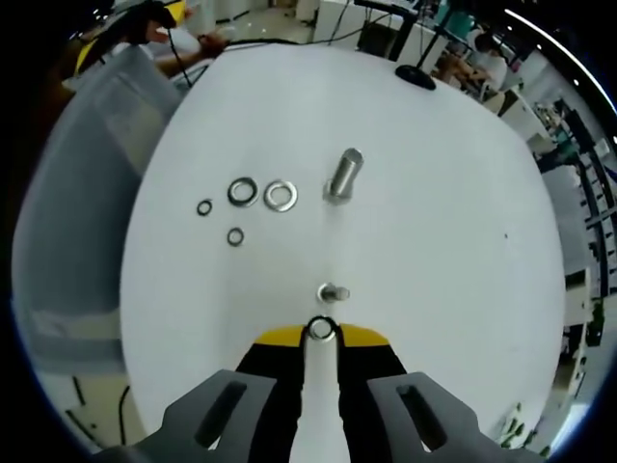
(1) Before I do anything, I need to know how wide the large washer located at (281, 196) is. Use centimetres. Answer in JSON.
Solution: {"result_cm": 3.5}
(2) Now find how far the loose small washers located at (233, 236) is from the large bolt located at (342, 176). Use centimetres. Answer in JSON.
Solution: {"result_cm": 11.8}
(3) Next: the large washer located at (281, 196) or the large bolt, which is closer to the camera? Answer in JSON.
Solution: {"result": "large bolt"}
